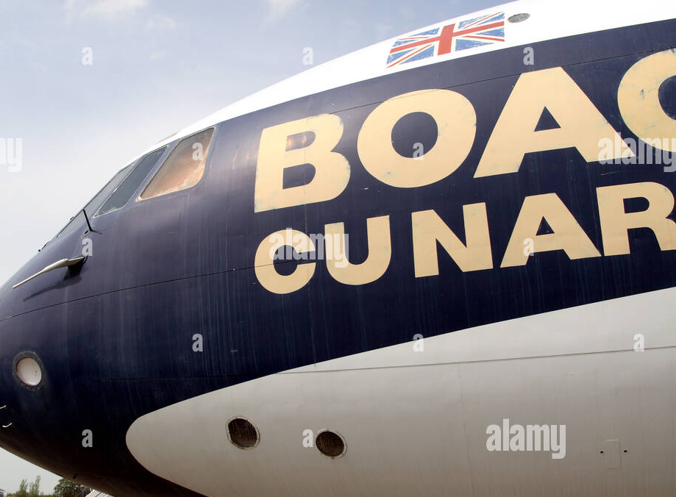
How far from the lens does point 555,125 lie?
4.95 meters

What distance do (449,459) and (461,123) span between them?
258cm

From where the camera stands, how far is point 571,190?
187 inches

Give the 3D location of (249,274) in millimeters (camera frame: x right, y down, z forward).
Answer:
(-749, 221, 5456)

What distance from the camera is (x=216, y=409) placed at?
17.4 feet

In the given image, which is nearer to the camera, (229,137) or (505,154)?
(505,154)

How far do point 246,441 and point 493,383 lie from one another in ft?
6.89

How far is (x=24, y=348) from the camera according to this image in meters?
6.17

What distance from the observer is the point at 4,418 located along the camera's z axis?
6.32 metres

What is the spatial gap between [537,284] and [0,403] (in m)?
5.23

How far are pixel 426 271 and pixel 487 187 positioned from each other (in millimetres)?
775

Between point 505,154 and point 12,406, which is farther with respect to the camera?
point 12,406

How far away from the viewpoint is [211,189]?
6.00 meters

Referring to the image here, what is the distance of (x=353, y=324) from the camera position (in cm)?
501

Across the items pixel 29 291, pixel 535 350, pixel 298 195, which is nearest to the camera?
pixel 535 350

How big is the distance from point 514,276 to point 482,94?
1.54 m

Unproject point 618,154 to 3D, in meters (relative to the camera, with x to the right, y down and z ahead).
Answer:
(1.98, -0.67, 4.73)

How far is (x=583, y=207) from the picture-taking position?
15.4ft

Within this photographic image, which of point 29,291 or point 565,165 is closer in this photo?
point 565,165

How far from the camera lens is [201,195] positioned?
6017 millimetres

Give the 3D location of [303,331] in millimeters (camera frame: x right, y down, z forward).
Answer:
(-278, 667, 5145)

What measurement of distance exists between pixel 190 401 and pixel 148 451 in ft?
2.42

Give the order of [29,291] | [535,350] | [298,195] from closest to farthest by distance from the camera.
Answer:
[535,350] → [298,195] → [29,291]
